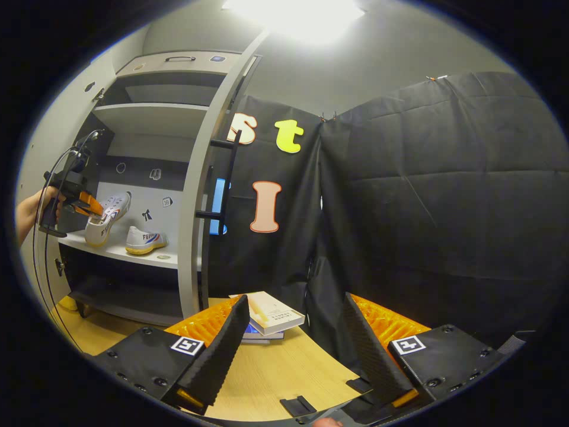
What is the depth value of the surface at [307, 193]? Around 117.7 cm
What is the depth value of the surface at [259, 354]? Around 45.8 cm
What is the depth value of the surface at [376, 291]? Around 72.9 cm
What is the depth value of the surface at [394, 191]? Around 69.1 cm
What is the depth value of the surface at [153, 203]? Around 59.1 cm
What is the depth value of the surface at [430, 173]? Around 54.3 cm
